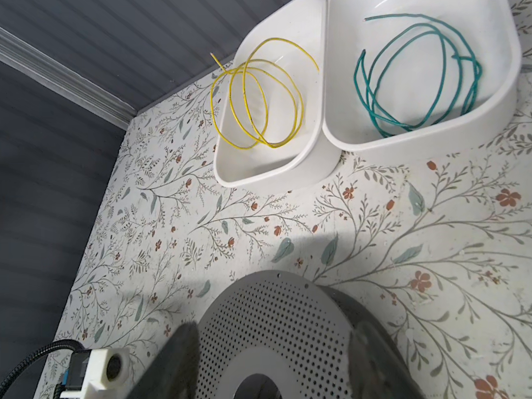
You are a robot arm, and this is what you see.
Find the depth of the grey perforated spool located at (274, 328). Use cm. Leave out the unit.
26.0
